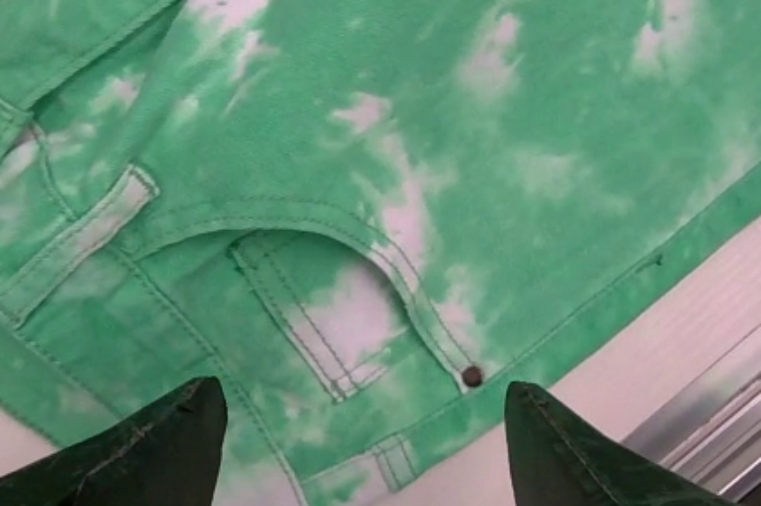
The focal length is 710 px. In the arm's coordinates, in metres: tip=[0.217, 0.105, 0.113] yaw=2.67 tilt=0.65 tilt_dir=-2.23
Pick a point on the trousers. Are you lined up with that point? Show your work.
Trousers: pixel (456, 96)
Going straight down, the gripper lands at: (339, 312)
Error right in the image ~ 0.037 m
Error up in the image ~ 0.065 m
Image right, in the arm's axes = (cos(yaw), sin(yaw)) = (cos(2.67), sin(2.67)) = (-0.891, 0.454)
Image up, in the arm's axes = (-sin(yaw), cos(yaw)) = (-0.454, -0.891)
Move = error right * image right + error up * image up = 0.037 * (-0.891, 0.454) + 0.065 * (-0.454, -0.891) = (-0.062, -0.041) m
New position = tip + move = (0.217, 0.105) + (-0.062, -0.041) = (0.155, 0.064) m
Distance to move = sqrt((-0.062)**2 + (-0.041)**2) = 0.074 m
Lined up (within 0.02 m)? 0.074 >= 0.02, so no
